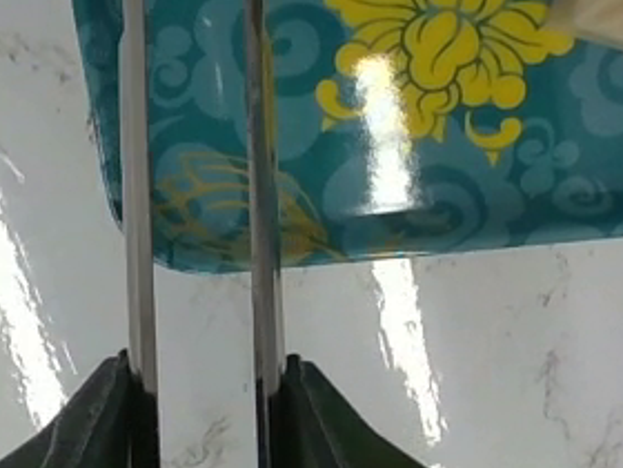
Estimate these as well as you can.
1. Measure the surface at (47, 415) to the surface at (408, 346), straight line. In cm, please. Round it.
11 cm or so.
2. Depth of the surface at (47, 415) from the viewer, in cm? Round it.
25 cm, roughly.
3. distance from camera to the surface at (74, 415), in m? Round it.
About 0.11 m.
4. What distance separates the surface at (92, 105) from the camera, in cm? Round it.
It's about 21 cm away.
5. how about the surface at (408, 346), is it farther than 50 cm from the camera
Nope
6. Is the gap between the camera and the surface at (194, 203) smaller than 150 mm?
Nope
